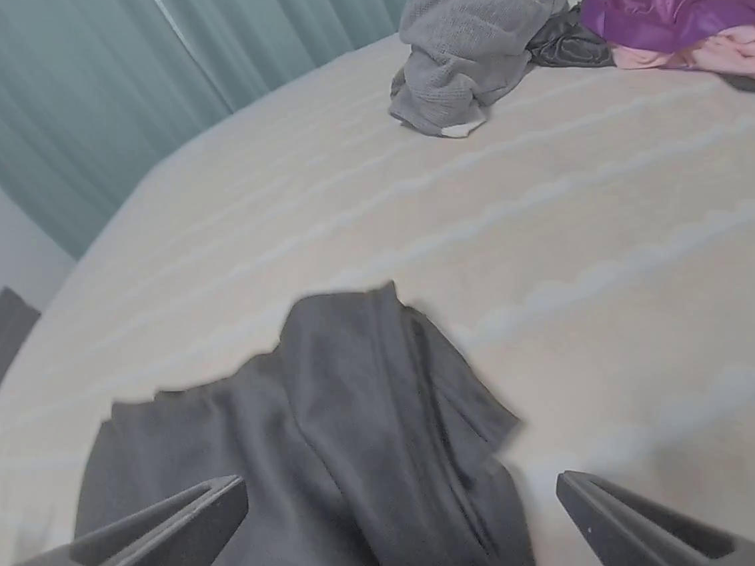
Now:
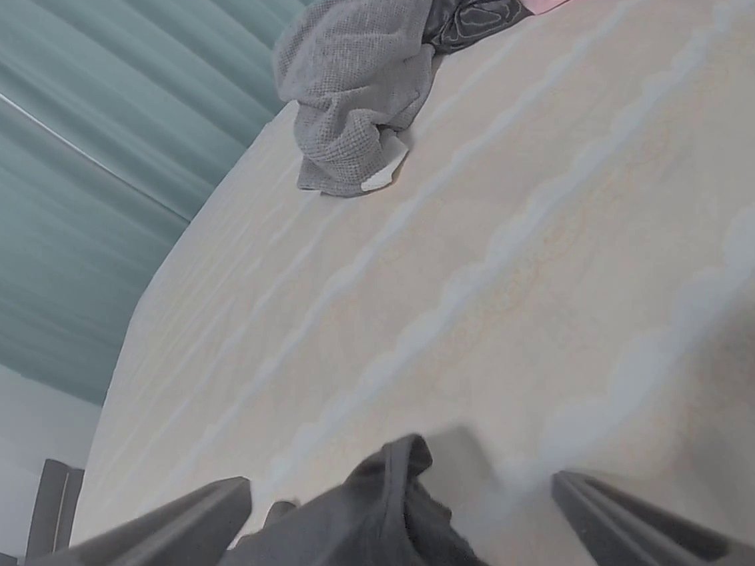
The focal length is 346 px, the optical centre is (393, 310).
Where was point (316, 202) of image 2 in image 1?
[395, 128]
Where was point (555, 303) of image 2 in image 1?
[556, 233]
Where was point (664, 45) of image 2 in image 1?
[691, 125]
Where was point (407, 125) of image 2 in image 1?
[490, 103]
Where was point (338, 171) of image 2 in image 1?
[430, 111]
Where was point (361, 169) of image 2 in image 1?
[448, 117]
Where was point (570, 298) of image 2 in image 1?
[566, 233]
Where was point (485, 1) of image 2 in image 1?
[586, 40]
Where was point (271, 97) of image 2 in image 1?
[356, 27]
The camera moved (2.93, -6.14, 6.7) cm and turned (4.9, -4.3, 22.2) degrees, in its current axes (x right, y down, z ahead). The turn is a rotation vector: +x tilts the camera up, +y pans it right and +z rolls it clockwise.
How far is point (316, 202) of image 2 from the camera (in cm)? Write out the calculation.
Match in image 1: (395, 128)
Lens distortion: too large to triangulate
Estimated depth ~ 31.1 cm
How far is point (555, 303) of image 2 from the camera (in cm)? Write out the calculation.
Match in image 1: (556, 233)
Lens distortion: too large to triangulate
Estimated depth ~ 11.7 cm
